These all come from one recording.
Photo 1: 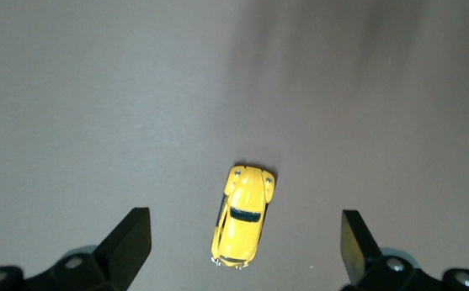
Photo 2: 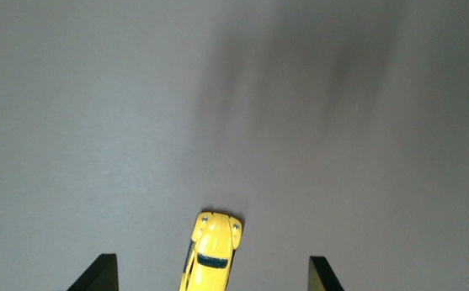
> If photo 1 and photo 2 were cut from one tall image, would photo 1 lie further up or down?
Down.
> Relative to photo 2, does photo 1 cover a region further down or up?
Down.
